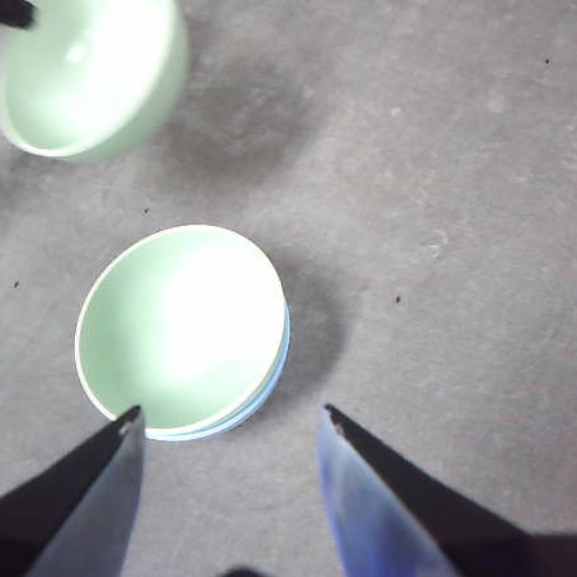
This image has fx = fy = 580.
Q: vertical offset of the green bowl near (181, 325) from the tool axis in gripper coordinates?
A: 8.8 cm down
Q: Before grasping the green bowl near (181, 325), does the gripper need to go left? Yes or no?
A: Yes
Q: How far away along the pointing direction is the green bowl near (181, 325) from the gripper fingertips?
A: 26.4 cm
